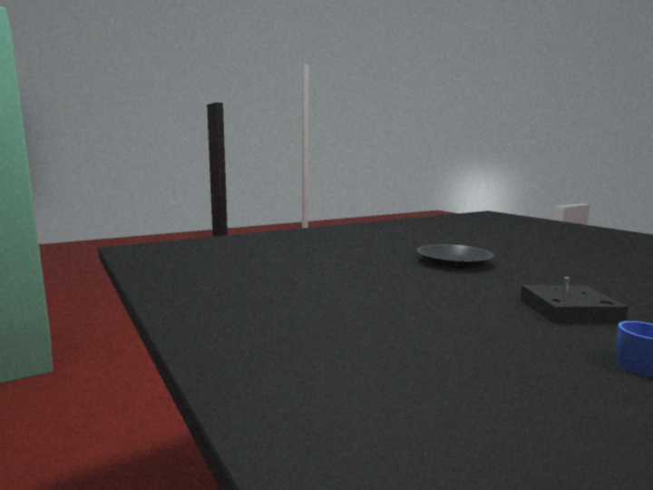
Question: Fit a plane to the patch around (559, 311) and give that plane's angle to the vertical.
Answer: 1°

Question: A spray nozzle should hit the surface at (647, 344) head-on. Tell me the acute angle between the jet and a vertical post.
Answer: 88°

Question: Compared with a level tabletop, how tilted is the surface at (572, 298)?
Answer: 0°

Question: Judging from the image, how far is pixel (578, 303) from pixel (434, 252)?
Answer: 398 mm

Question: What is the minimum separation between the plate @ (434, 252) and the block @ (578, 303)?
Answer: 167 mm

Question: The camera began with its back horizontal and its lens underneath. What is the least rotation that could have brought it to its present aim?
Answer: 78°

